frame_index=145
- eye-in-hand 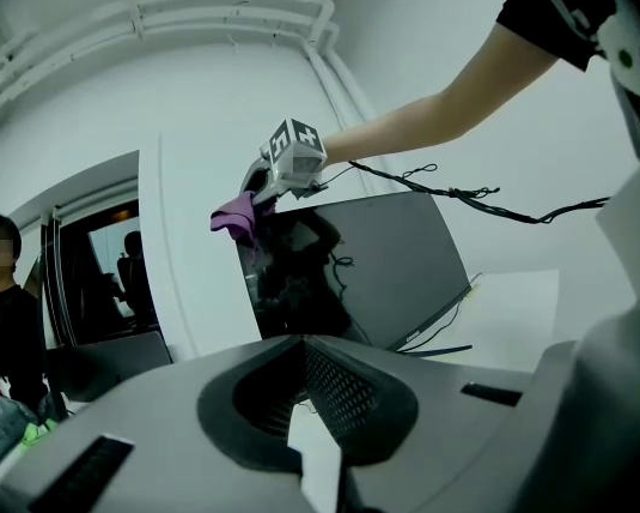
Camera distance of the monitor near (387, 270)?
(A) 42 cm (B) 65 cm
(A) 42 cm
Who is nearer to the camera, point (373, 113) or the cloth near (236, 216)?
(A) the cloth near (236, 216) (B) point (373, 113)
(A) the cloth near (236, 216)
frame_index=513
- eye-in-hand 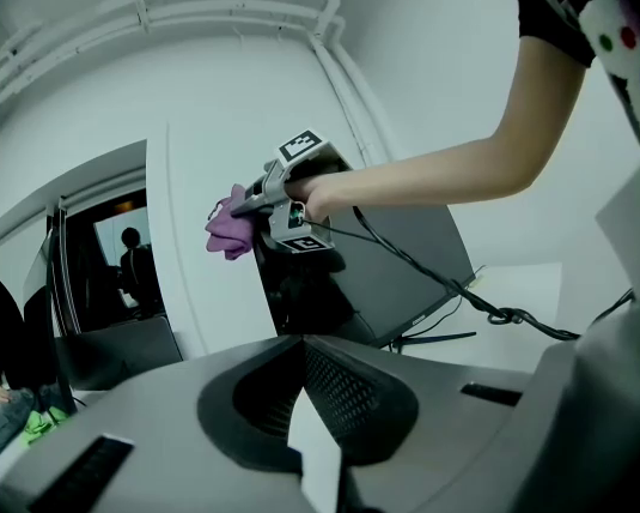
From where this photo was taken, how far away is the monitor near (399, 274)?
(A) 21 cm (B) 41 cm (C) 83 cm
(B) 41 cm
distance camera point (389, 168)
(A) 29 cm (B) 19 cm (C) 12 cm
(B) 19 cm
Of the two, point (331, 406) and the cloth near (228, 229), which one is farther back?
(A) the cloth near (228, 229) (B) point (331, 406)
(A) the cloth near (228, 229)
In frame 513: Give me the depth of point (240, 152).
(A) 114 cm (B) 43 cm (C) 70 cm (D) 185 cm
(C) 70 cm
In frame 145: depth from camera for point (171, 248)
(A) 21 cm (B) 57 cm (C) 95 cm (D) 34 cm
(B) 57 cm
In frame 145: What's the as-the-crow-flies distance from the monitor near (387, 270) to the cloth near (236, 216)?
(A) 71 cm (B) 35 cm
(B) 35 cm
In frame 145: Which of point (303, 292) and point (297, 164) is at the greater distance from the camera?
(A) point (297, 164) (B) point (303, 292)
(B) point (303, 292)
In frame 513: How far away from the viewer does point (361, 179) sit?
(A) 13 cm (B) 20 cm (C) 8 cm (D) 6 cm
(B) 20 cm
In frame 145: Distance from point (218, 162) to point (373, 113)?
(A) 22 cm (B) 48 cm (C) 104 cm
(C) 104 cm
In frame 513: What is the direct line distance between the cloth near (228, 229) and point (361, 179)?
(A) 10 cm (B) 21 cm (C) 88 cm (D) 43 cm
(B) 21 cm
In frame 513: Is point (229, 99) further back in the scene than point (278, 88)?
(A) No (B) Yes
(A) No
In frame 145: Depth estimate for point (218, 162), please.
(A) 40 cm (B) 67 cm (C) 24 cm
(B) 67 cm
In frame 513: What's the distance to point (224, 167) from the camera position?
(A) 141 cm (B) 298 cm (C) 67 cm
(C) 67 cm
